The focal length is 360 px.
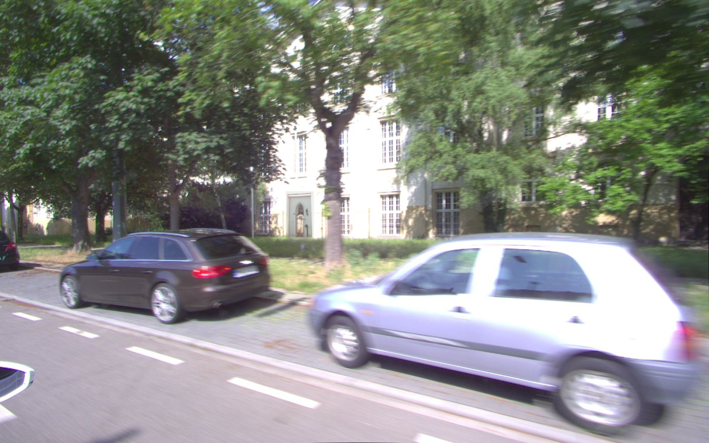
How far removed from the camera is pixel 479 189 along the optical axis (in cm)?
2092

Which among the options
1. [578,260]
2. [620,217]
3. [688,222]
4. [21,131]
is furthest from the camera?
[688,222]

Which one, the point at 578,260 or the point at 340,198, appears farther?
the point at 340,198

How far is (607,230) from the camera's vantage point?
21307 millimetres

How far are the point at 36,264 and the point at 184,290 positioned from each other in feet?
40.8

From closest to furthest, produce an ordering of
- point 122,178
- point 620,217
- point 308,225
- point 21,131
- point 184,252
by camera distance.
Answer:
point 184,252, point 21,131, point 122,178, point 620,217, point 308,225

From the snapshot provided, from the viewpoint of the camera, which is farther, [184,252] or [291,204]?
[291,204]

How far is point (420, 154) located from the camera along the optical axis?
21735 mm

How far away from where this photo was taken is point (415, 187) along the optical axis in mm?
25811

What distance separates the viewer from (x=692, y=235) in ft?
64.4

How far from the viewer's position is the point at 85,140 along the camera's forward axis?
35.5 feet

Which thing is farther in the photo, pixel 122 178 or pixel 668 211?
pixel 668 211

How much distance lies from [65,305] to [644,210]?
2256 centimetres

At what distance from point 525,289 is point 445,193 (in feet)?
73.0

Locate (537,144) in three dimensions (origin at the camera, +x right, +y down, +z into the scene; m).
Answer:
(9.98, -4.39, 19.85)

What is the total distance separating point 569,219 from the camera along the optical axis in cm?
2214

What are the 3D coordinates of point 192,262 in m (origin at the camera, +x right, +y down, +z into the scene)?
(-2.53, 0.51, 5.62)

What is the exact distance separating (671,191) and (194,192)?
3180 centimetres

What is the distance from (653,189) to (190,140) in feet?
76.5

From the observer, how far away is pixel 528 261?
376cm

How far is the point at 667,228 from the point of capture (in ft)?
64.7

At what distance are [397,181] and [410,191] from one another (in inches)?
55.4

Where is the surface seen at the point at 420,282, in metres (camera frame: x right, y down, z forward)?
(0.68, 0.54, 3.77)
